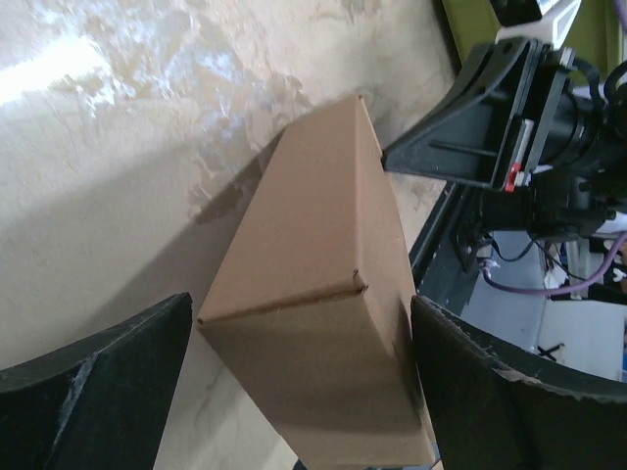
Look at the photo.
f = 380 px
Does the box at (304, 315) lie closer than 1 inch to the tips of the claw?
no
